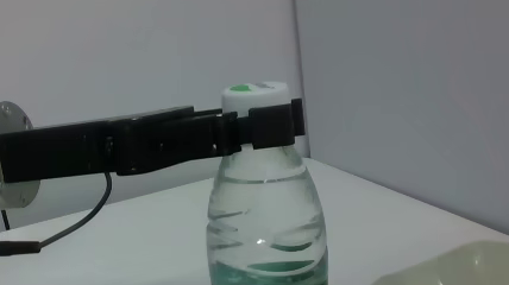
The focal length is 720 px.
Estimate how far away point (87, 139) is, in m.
0.323
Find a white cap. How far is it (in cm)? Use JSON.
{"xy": [244, 96], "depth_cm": 32.2}
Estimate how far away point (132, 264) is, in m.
0.628
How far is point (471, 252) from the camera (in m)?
0.428
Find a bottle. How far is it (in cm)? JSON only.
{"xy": [268, 238], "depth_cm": 33.9}
